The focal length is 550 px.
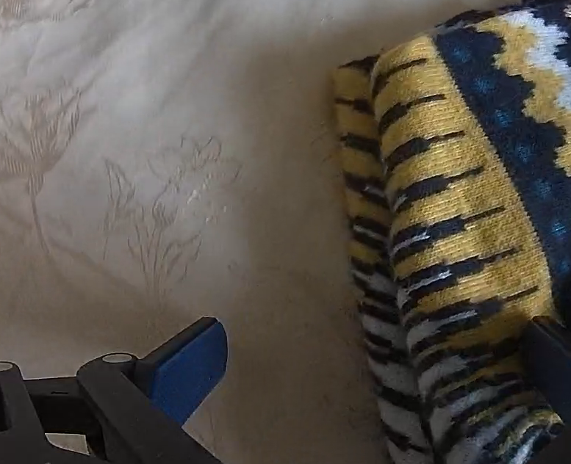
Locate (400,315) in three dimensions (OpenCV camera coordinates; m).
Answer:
(0.035, 0.026, 0.164)

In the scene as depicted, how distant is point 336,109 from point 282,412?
0.105 m

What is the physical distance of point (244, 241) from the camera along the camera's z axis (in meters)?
0.178

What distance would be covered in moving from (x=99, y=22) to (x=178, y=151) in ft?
0.253

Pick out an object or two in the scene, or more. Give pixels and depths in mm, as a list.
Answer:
- bedspread (85, 43): 208 mm

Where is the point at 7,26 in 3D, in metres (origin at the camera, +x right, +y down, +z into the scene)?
(-0.130, -0.089, 0.213)

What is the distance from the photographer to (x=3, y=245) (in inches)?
6.93

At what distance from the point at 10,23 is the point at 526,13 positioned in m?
0.221

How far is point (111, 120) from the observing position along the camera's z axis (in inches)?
7.63

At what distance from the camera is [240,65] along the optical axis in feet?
0.656

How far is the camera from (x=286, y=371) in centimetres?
16.4

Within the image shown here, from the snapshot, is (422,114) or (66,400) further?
(422,114)

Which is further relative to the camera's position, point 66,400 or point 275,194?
point 275,194

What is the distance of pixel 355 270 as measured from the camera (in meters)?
0.173

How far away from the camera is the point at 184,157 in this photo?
188 millimetres

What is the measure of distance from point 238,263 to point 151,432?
10.0cm

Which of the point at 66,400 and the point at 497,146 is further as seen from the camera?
the point at 497,146

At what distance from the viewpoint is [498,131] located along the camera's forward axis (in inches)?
6.55
